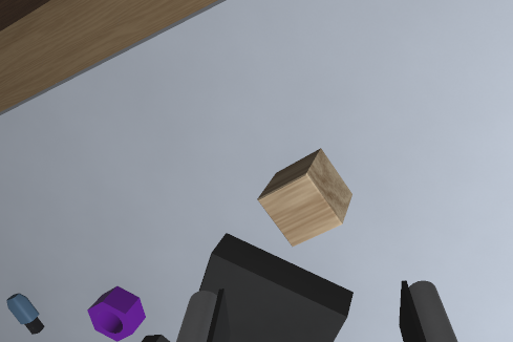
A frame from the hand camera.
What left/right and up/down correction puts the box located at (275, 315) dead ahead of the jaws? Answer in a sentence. To aim the arm at the box located at (275, 315), jog it 0.8 inches to the left and 3.2 inches down.
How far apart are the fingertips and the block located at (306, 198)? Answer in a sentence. The Euclidean distance from the gripper fingertips to the block located at (306, 198) is 2.7 inches.
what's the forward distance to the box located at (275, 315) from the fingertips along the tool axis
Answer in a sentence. Looking down the gripper's axis, the fingertips are behind the box located at (275, 315) by 3.3 inches.
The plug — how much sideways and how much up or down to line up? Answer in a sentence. The lateral and vertical move bringing the gripper in line with the plug is 8.8 inches to the left and 5.6 inches down.
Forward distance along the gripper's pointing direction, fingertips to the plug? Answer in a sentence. The gripper's remaining advance to be level with the plug is 6.1 inches.
